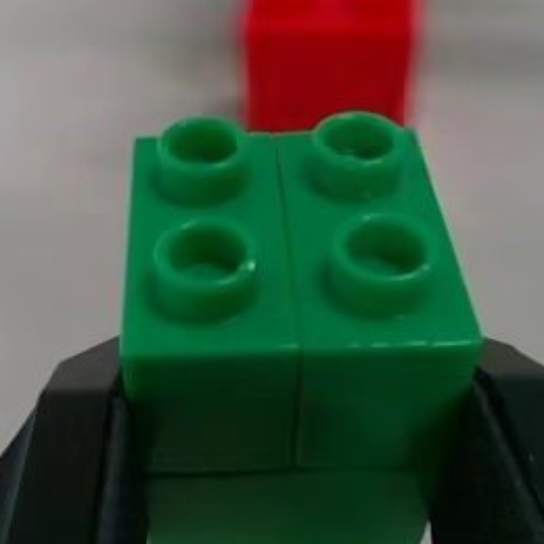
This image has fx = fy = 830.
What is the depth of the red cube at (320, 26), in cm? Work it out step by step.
Physical span ~ 3.0 cm
Edges: (239, 26), (421, 26)
Span in pixels = 421 - 239 = 182 px
Depth = focal length * physical span / span in pixels = 830 * 3.0 / 182 = 13.7 cm
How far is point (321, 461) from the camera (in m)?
0.084
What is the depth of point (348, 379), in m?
0.076
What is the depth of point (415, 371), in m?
0.075
